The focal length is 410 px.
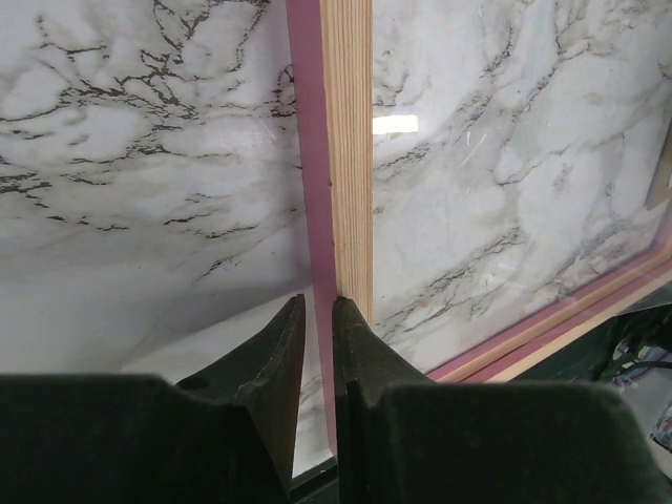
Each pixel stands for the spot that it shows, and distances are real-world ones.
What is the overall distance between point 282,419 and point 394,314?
124mm

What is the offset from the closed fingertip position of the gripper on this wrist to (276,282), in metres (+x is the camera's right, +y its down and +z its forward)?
(-0.017, -0.009, 0.006)

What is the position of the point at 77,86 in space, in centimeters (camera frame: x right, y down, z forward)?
(-6.2, -4.1, 9.7)

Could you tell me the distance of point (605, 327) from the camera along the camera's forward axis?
0.38 m

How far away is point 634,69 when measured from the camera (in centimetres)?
21.5

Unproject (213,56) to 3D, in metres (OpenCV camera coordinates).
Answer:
(-0.033, -0.054, 0.109)

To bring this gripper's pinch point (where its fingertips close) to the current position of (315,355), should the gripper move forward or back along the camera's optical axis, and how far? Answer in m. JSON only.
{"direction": "forward", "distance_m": 0.035}

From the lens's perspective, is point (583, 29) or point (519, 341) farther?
point (519, 341)

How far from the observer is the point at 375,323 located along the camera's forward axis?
198mm

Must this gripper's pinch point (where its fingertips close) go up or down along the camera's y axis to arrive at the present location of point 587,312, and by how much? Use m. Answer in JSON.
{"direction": "down", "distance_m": 0.024}

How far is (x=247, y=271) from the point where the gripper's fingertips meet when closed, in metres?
0.03

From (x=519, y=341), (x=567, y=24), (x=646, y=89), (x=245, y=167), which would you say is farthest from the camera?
(x=519, y=341)

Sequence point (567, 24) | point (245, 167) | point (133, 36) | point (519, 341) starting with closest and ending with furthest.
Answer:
point (133, 36) → point (245, 167) → point (567, 24) → point (519, 341)

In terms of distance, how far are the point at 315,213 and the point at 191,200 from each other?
0.04 meters

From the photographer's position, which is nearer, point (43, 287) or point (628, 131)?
point (43, 287)

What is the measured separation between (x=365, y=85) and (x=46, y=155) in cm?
8.6

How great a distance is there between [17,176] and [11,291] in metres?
0.03

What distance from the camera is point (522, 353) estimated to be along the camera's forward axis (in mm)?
280

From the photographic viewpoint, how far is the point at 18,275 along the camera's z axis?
0.356ft

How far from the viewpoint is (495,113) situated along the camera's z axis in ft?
0.57

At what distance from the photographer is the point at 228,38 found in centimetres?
10.9

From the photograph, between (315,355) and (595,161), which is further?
(595,161)

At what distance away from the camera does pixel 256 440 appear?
0.06 m

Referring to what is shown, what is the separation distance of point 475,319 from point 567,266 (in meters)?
0.09

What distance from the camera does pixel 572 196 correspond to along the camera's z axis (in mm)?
242

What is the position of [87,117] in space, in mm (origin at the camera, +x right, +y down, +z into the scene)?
(-62, -35, 101)

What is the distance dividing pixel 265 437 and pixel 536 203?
0.21m
